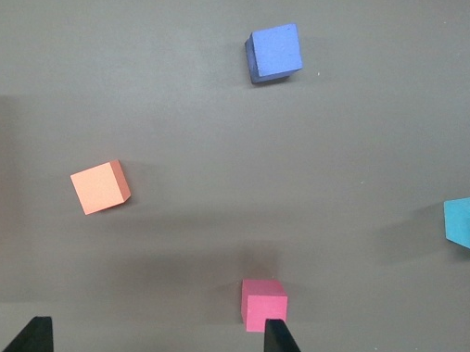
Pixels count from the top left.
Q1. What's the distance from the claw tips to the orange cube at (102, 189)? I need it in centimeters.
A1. 36.0 centimeters

